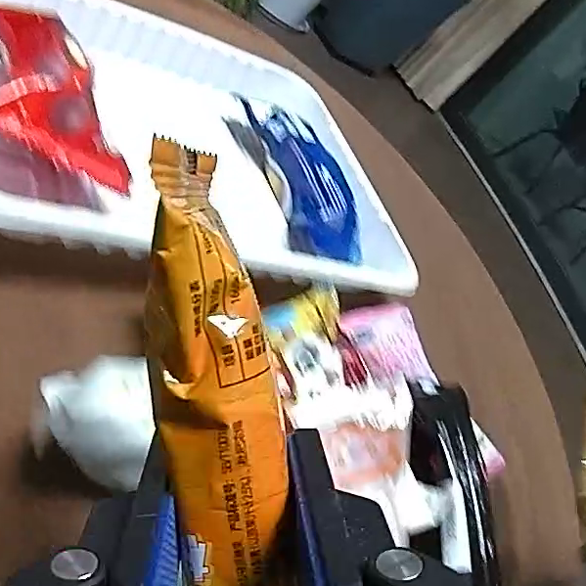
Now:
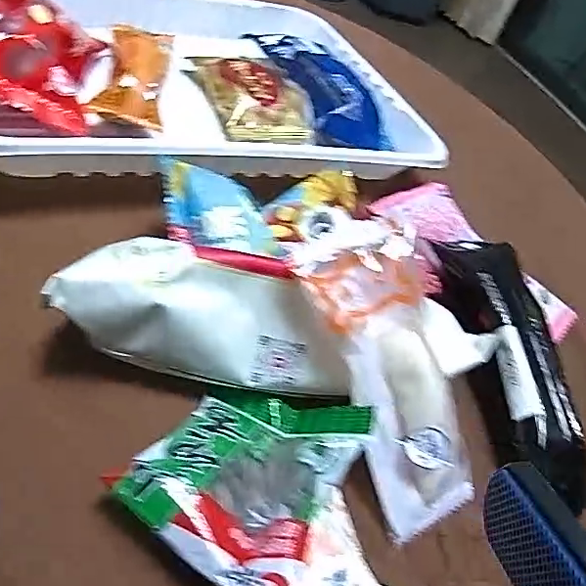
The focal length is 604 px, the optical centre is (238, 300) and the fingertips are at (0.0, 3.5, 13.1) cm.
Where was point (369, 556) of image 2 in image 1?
out of view
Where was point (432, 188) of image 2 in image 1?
[397, 311]
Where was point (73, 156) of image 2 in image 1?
[67, 227]
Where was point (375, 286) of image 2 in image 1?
[366, 453]
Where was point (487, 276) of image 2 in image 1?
[443, 425]
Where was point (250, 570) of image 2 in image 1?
out of view
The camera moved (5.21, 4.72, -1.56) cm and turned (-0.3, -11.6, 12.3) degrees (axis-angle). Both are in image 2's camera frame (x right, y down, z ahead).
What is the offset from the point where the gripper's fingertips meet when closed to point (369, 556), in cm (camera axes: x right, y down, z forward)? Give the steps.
In image 1: out of view, so can't triangulate
Depth ≈ 20.0 cm
Right of the camera ≈ 4.7 cm
Down from the camera ≈ 9.2 cm
From the fingertips = (right, down, depth) − fingertips = (4.7, 9.2, 20.0) − (0.0, 3.5, 13.1) = (4.7, 5.7, 6.9) cm
Between the fingers? no
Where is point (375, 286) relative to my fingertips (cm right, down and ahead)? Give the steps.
In image 1: (366, 453)
Lens distortion: small
With the camera's turn undone = (366, 453) rotated by (0.3, 11.6, -12.3) degrees = (533, 414)
Shift in x = 533 − 375 = 158 px
Pixels from centre = 533 − 238 = 295 px
Depth = (focal length × move right − pixels from centre × move ahead) / shift = (604 × 5.21 − 295 × (-1.56)) / 158 = (3146.84 − (-460.2)) / 158 = 3607.04 / 158 = 22.8 cm
Right of the camera = (x − centre x) × depth / focal length = (375 − 238) × 22.8 / 604 = 5.2 cm
Down from the camera = (y − centre y) × depth / focal length = (286 − 300) × 22.8 / 604 = -0.5 cm
From the fingertips = (right, down, depth) − fingertips = (5.2, -0.5, 22.8) − (0.0, 3.5, 13.1) = (5.2, -4.0, 9.7) cm
Between the fingers? no
